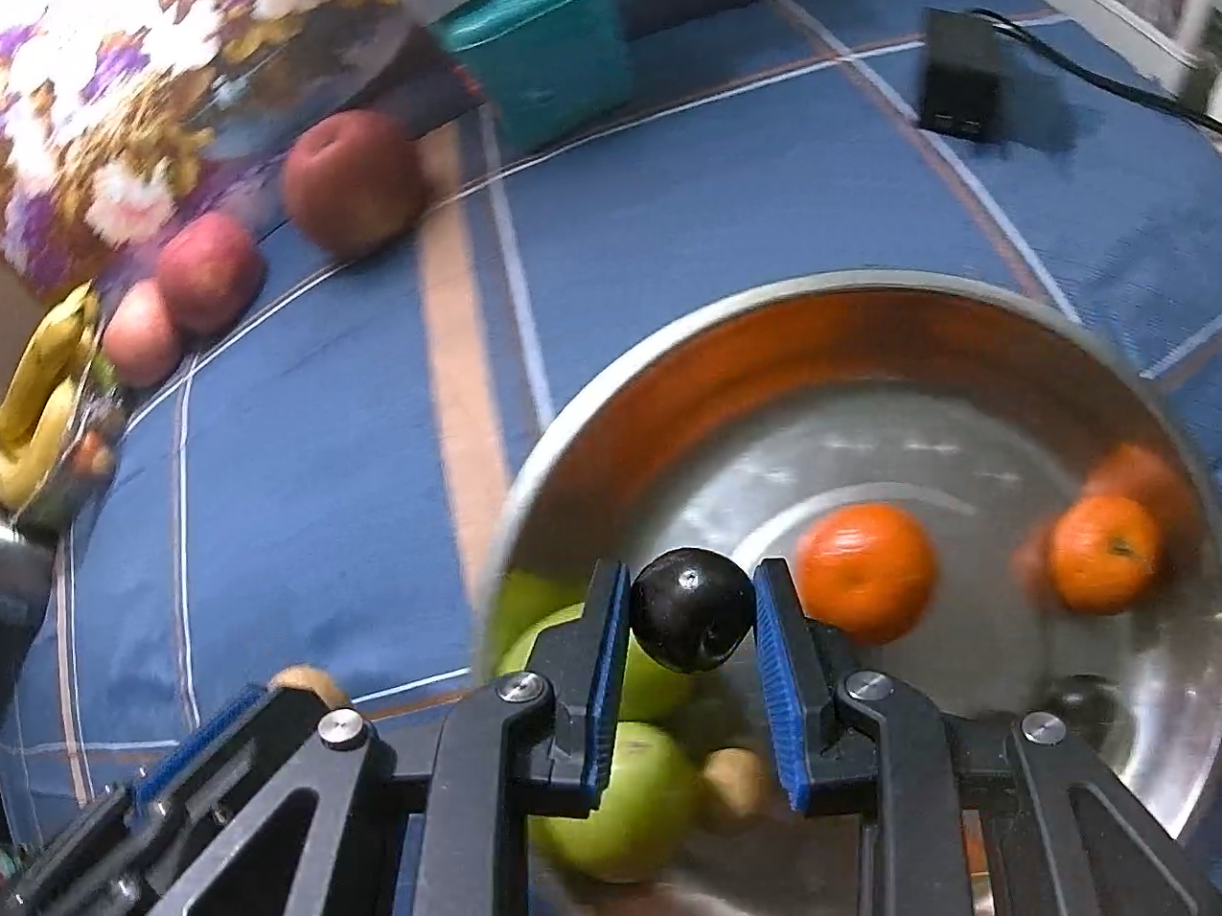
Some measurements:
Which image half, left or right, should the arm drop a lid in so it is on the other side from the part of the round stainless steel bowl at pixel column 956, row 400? Left.
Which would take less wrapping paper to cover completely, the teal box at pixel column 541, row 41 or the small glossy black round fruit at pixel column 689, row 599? The small glossy black round fruit.
